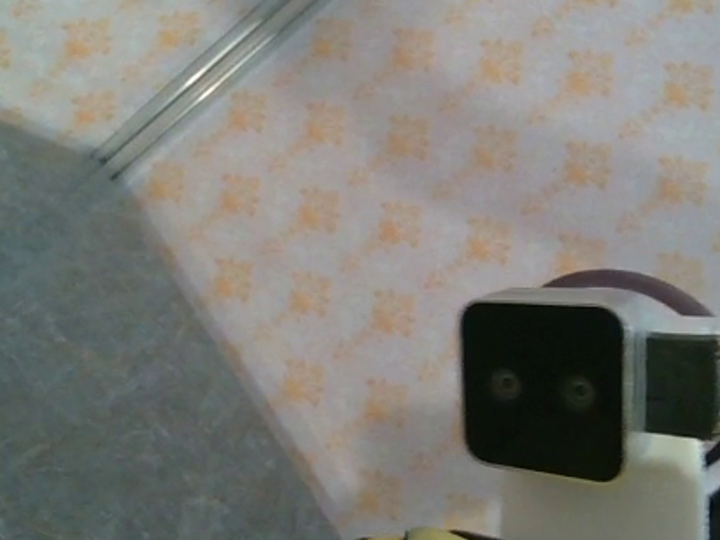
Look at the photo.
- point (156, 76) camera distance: 776 millimeters
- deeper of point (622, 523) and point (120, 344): Point (120, 344)
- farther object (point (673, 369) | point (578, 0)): Point (578, 0)
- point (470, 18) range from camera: 733 millimeters
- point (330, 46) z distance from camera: 776 millimeters
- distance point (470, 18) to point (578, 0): 111 millimeters
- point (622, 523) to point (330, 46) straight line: 701 millimeters
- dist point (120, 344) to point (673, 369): 495 millimeters
